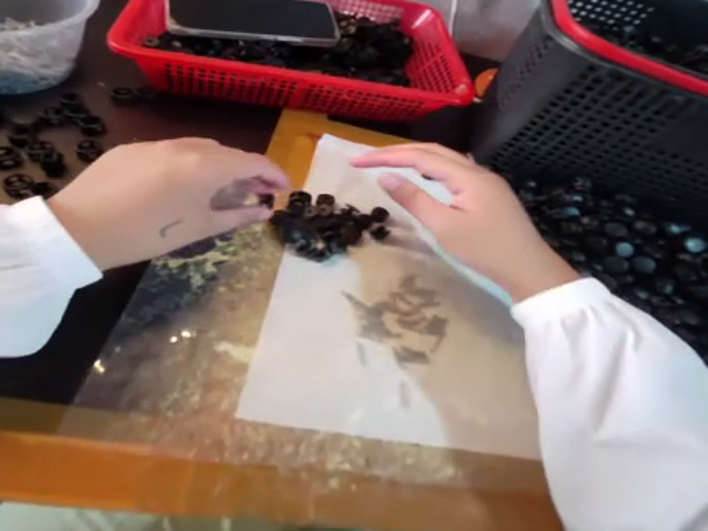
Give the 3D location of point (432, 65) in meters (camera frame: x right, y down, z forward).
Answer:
(0.082, -0.268, 0.454)

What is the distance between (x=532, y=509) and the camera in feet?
1.016

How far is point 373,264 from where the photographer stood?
359 millimetres

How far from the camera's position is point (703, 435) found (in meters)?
0.265

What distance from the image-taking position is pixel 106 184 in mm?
229

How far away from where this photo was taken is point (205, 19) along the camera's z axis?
730 millimetres

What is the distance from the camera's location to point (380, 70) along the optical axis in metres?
0.480

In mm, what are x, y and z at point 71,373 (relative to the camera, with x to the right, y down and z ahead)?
(-143, 68, 278)

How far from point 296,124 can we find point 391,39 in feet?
0.673

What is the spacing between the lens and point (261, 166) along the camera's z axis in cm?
28.4

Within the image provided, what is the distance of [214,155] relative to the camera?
0.251 m

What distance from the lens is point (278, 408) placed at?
0.978 feet

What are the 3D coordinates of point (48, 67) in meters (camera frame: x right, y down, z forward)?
(-0.245, -0.206, 0.351)

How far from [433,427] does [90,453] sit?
17.3cm

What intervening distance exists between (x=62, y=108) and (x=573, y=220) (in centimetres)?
42.4

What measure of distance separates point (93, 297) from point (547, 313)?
255 mm

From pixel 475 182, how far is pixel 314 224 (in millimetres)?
123

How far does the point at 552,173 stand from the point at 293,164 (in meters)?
0.228
